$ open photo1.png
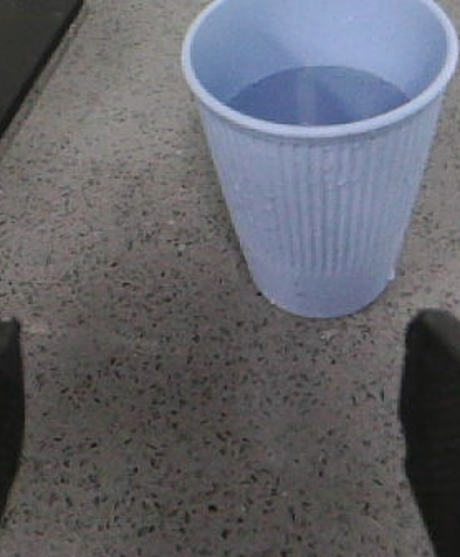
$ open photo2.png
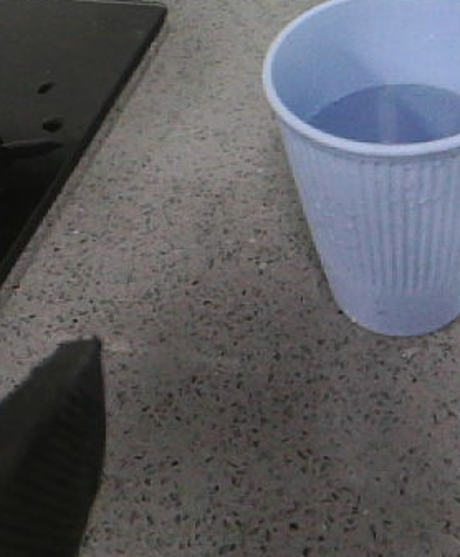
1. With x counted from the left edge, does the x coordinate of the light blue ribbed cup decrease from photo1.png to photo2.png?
No
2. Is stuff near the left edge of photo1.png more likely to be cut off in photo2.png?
No
